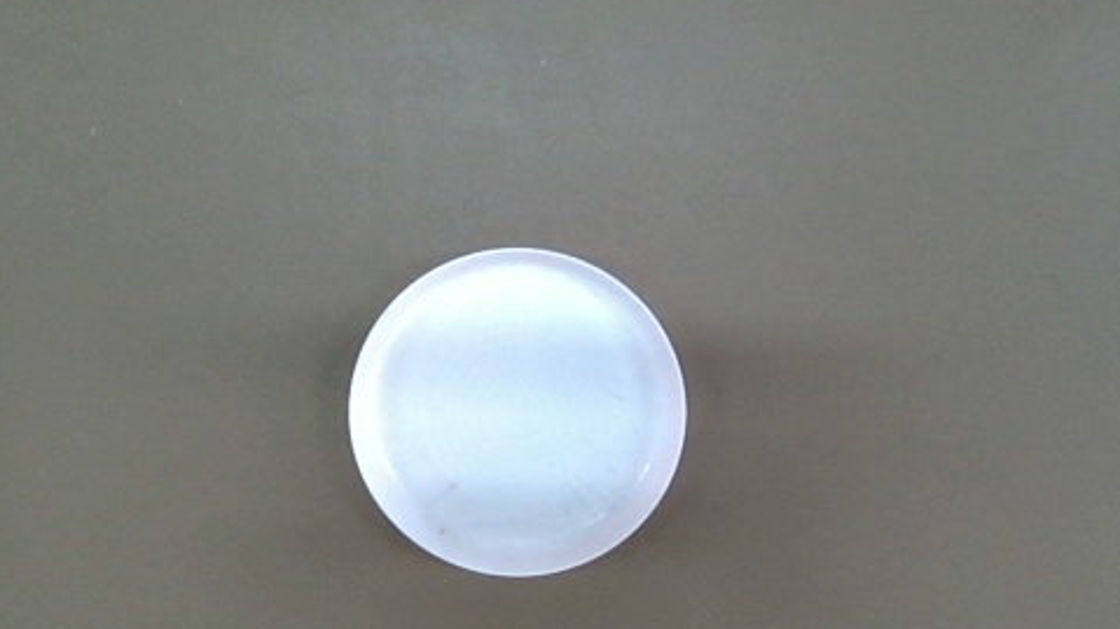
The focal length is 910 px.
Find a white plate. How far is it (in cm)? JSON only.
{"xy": [517, 408], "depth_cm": 50.8}
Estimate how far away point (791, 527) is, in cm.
53.1
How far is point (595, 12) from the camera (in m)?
0.47
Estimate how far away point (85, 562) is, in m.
0.53
